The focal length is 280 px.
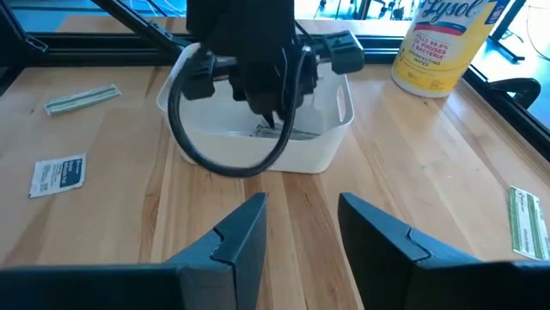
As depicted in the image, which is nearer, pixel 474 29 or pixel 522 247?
pixel 522 247

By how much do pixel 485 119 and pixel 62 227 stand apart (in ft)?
1.84

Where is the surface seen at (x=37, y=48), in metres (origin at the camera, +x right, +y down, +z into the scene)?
(-0.358, -0.158, 0.407)

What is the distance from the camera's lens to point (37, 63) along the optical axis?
41.9 cm

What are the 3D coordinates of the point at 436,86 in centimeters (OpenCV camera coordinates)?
(24.1, -10.9, 43.1)

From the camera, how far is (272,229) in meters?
0.28

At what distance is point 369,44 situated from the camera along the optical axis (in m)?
0.54

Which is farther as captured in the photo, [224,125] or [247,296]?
[224,125]

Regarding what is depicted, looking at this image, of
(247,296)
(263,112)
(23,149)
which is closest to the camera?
(247,296)

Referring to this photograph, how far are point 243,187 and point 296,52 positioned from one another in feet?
0.51

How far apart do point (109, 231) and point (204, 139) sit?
0.405 ft

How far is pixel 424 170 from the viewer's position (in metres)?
0.34

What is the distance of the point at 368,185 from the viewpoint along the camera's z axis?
1.059ft

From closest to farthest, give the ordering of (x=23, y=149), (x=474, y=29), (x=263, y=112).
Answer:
(x=263, y=112)
(x=23, y=149)
(x=474, y=29)

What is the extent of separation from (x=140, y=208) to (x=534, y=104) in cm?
59.2

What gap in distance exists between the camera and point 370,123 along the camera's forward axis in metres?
0.40

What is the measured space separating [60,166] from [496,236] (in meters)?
0.48

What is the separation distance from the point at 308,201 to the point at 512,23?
373.5cm

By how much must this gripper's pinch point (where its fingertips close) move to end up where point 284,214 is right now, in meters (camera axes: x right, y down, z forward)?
(-0.006, 0.042, 0.180)

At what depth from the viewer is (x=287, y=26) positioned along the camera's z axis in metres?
0.17

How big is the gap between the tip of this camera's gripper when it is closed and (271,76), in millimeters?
135

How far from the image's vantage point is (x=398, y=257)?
63mm

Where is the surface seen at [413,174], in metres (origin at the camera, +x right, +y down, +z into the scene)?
(0.163, 0.022, 0.340)

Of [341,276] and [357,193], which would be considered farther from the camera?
[357,193]

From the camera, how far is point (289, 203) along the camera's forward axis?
29.8 centimetres

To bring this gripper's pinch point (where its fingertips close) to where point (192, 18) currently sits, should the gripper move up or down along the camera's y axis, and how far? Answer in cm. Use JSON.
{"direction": "up", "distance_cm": 9.9}

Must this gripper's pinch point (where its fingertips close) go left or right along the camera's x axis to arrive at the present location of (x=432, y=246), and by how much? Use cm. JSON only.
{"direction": "right", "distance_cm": 2.4}
